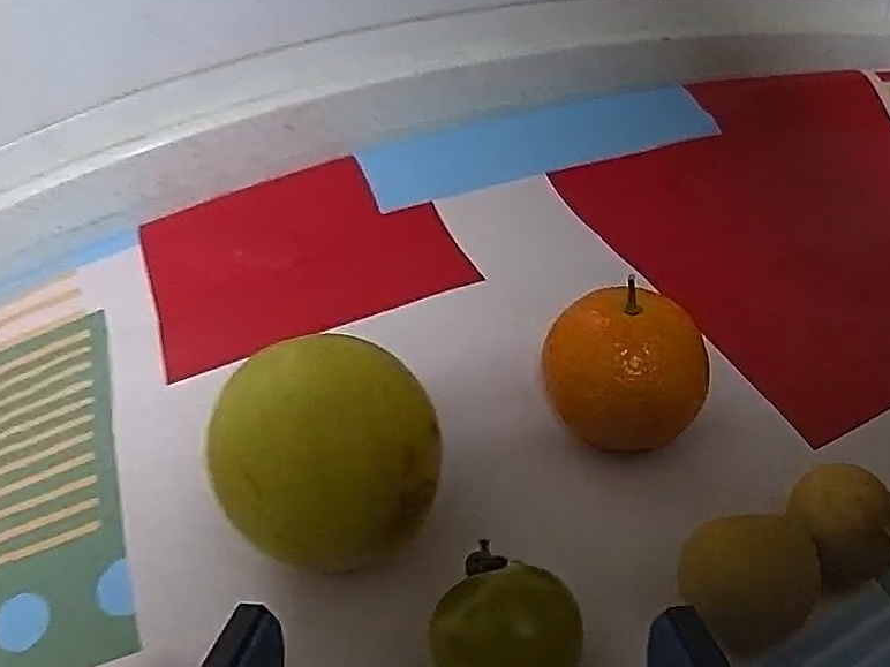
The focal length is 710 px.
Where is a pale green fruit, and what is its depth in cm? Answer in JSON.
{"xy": [322, 446], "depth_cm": 12.9}
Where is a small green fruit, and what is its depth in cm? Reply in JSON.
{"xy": [507, 628], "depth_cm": 12.0}
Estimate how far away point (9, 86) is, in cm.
20.1
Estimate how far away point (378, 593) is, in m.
0.151
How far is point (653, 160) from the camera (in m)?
0.264
